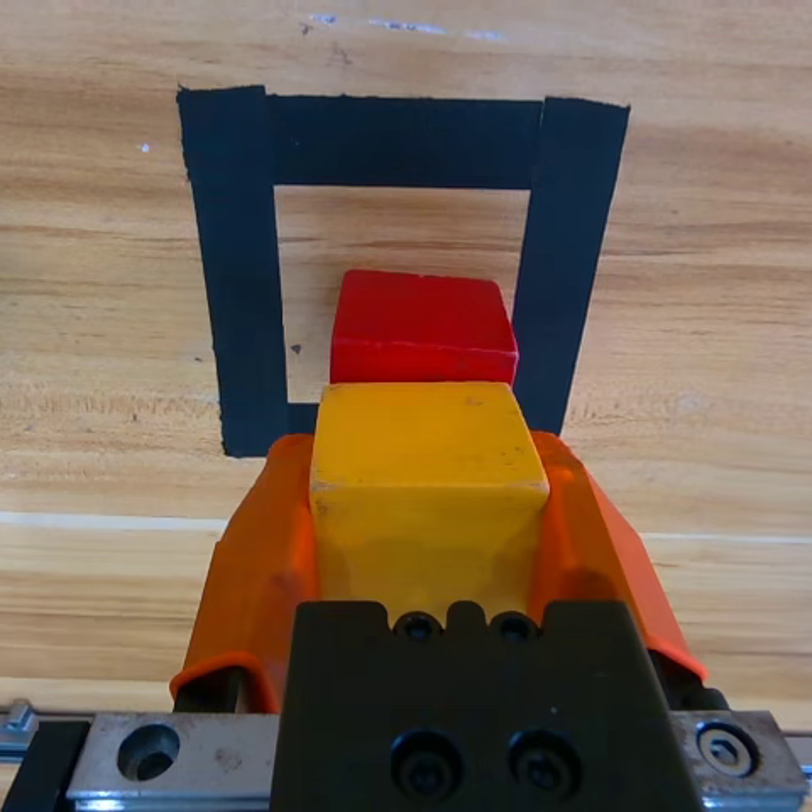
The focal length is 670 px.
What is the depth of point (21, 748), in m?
0.273
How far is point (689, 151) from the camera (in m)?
0.154
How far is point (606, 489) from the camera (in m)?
0.211
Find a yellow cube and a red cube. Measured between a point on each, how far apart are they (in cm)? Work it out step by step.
Yellow cube: at (430, 486), depth ~ 11.6 cm
Red cube: at (408, 329), depth ~ 14.0 cm
Offset across the image ~ 3.1 cm
Depth offset = 14.0 - 11.6 = 2.4 cm
Distance = sqrt(offset across the image**2 + depth offset**2) = sqrt(3.1**2 + 2.4**2) = 3.9 cm
